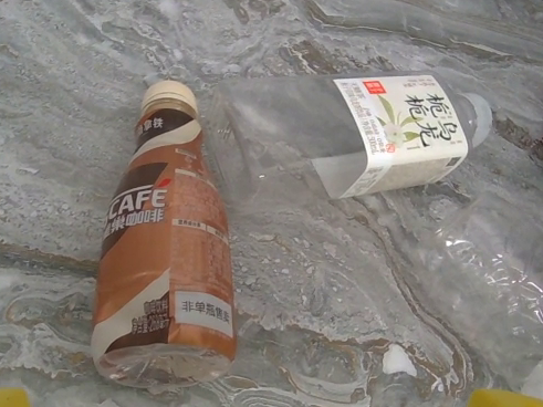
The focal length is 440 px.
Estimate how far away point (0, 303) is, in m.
0.205
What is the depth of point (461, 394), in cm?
24.9
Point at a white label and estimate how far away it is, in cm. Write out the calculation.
Pixel: (406, 119)
Opposite edges: (398, 76), (403, 187)
Apparent size = √((403 − 398)² + (187 − 76)²) = 111 px
True size ≈ 6.9 cm
Distance from the camera = focal length × true size / apparent size = 440 × 6.9 / 111 = 27.4 cm
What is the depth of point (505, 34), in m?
0.422
